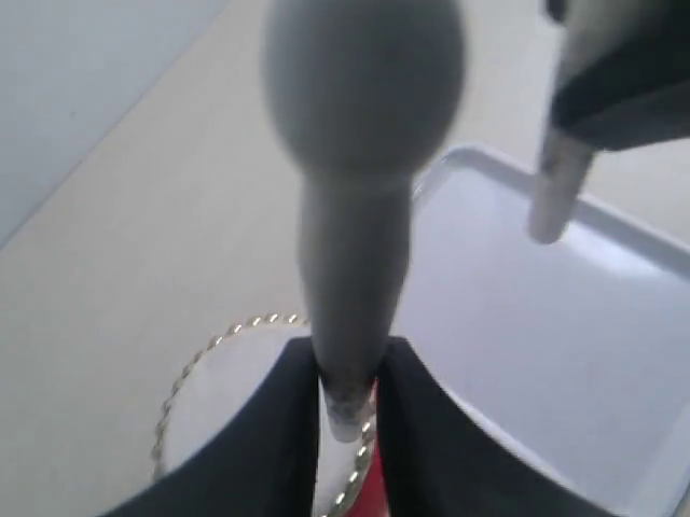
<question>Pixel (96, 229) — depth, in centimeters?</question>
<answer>Roughly 52 centimeters from the viewpoint.</answer>
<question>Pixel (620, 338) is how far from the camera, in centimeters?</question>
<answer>That's 36 centimeters.</answer>
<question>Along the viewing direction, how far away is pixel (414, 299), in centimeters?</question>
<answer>It's roughly 41 centimeters from the lens.</answer>
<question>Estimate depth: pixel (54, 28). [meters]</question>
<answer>Close to 0.49 meters.</answer>
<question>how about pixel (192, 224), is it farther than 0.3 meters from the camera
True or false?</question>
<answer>True.</answer>
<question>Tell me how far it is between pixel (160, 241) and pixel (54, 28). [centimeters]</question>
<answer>About 22 centimeters apart.</answer>
